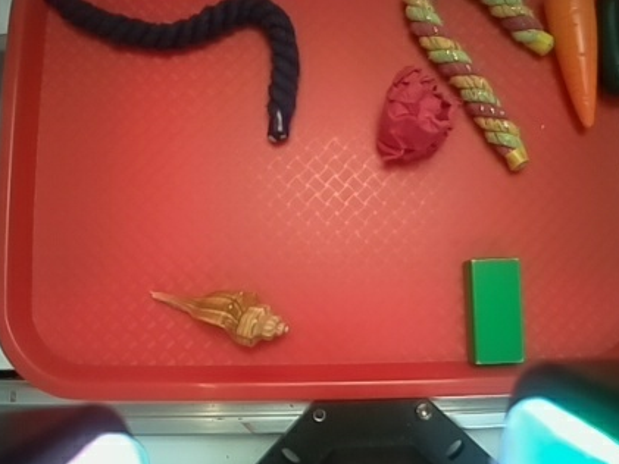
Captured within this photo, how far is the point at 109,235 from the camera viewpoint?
302 mm

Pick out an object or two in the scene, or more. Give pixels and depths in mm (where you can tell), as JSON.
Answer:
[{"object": "seashell", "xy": [225, 316], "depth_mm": 279}, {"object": "striped rope", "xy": [441, 49]}, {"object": "red paper", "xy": [413, 116], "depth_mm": 284}, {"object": "green block", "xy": [494, 310], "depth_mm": 276}, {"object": "dark blue rope", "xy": [187, 25]}, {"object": "carrot", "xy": [571, 34], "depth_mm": 294}]

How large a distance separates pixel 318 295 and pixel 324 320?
0.015 metres

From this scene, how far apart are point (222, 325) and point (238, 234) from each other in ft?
0.185

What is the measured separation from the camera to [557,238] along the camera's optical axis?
29.2 cm

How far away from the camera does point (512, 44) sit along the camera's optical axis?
31.4cm

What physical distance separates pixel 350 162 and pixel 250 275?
3.67 inches

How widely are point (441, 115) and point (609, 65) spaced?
114 mm

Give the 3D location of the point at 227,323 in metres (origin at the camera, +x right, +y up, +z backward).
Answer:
(-0.048, -0.053, -0.280)

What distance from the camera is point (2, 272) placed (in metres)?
0.285

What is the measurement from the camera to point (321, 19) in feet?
1.050

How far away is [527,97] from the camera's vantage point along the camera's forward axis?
12.11 inches

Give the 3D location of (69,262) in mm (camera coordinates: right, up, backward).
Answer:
(-148, -18, -300)

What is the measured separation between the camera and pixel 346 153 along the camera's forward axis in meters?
0.306

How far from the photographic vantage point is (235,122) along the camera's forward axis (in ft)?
1.020
